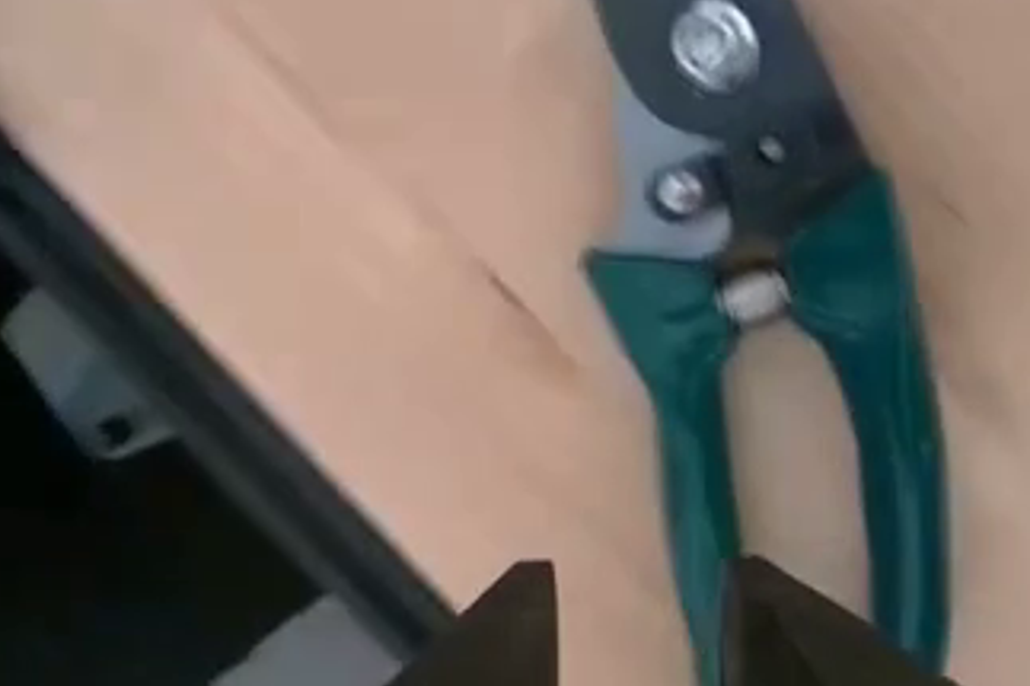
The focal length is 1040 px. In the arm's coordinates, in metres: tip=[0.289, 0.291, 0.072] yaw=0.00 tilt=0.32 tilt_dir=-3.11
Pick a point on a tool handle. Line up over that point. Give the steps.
Tool handle: at (856, 311)
Spot straight below the gripper: (753, 367)
Gap right in the image ≈ 0.016 m
Gap up in the image ≈ 0.013 m
Image right, in the arm's axes = (cos(yaw), sin(yaw)) = (cos(0.00), sin(0.00)) = (1.000, 0.000)
Image up, in the arm's axes = (-sin(yaw), cos(yaw)) = (0.000, 1.000)
Move = gap right × image right + gap up × image up = 0.016 × (1.000, 0.000) + 0.013 × (0.000, 1.000) = (0.016, 0.013) m
Target = tip + move = (0.289, 0.291) + (0.016, 0.013) = (0.305, 0.304) m
Length of the move = √(0.016² + 0.013²) = 0.021 m
Already lined up (within 0.02 m)? 0.021 ≥ 0.02, so no
